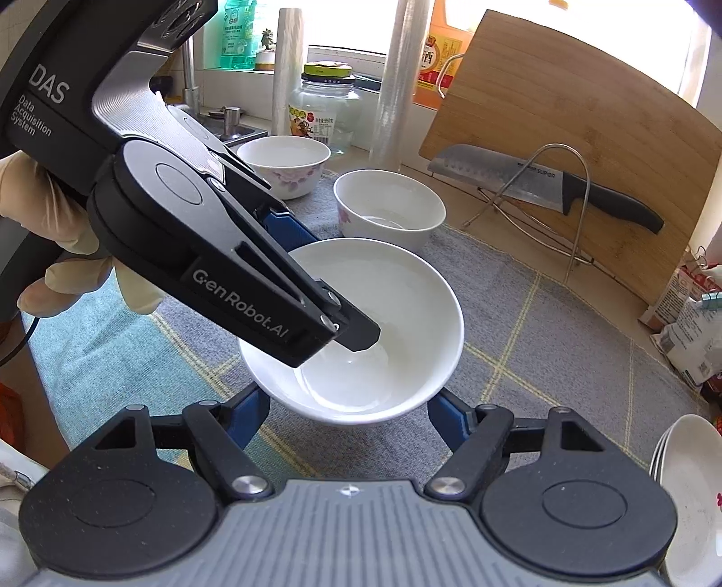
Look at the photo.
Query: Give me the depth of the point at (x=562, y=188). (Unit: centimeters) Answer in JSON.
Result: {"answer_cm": 30}
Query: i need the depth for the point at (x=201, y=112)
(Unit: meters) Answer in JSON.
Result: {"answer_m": 0.67}
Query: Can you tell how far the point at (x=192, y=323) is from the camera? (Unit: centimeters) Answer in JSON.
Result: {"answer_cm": 24}
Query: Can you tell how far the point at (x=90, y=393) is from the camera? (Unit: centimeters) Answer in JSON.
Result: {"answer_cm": 18}
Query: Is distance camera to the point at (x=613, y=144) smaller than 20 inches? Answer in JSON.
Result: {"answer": true}
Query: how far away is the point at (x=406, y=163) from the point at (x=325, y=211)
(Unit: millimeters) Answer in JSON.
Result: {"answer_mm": 223}
